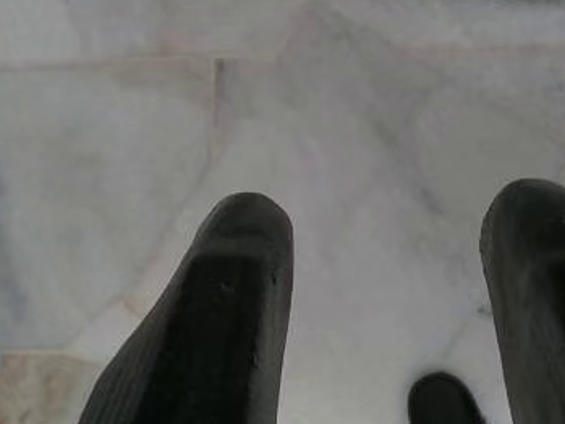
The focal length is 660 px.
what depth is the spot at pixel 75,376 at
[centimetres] Around 72.3 centimetres
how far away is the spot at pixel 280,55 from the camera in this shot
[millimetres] Around 686 millimetres
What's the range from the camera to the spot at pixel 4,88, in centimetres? Around 74.9 centimetres
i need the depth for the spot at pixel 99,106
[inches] Around 28.5 inches
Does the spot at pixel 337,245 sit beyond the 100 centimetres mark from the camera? Nope
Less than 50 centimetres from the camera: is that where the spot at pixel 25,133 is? Nope
